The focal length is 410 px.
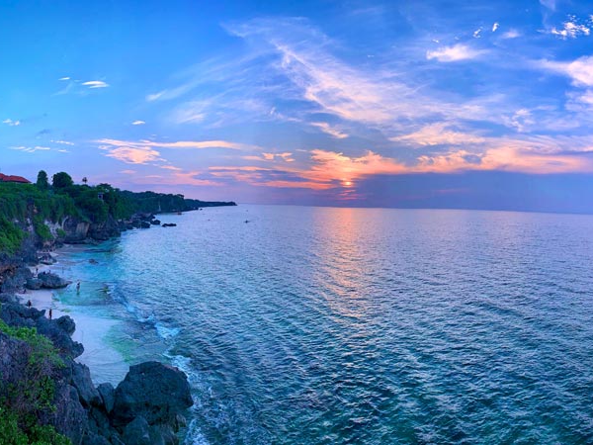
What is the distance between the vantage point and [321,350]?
40.0 m

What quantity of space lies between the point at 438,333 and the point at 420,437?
19091 mm

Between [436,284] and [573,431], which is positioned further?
[436,284]

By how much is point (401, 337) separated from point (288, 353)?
12458mm

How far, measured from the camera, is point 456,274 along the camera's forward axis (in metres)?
75.4

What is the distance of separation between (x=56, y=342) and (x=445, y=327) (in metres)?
38.9

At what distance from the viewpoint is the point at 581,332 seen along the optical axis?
142 ft

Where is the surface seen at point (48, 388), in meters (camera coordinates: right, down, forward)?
(-12.33, 8.26, 19.94)

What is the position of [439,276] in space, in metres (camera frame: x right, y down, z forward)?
(25.69, 9.74, 73.71)

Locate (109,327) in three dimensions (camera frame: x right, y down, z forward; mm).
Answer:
(-21445, 12073, 45995)

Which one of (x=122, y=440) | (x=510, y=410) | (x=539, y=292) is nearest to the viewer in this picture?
(x=122, y=440)

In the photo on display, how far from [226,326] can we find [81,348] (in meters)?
15.5

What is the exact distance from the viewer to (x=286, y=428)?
27.4m

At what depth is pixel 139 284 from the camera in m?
68.8

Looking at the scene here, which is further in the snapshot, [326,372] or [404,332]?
[404,332]

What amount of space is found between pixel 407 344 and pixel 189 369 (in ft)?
70.0

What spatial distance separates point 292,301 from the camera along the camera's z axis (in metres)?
57.2

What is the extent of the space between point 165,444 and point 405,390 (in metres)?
18.1

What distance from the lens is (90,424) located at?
23990mm

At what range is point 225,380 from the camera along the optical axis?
34.4 meters

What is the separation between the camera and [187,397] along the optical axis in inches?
1116

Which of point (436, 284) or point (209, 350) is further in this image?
point (436, 284)

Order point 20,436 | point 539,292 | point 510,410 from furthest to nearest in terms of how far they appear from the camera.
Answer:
point 539,292 → point 510,410 → point 20,436
